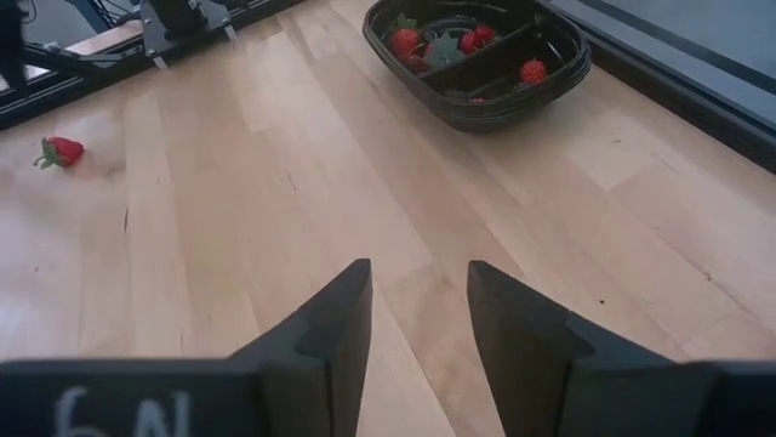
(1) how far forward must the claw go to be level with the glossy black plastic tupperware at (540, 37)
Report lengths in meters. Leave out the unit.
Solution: 0.320
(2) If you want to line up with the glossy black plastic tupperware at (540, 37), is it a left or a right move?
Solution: right
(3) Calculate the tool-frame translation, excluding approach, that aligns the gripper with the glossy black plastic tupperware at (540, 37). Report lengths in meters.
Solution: 0.135 to the right / 0.087 up
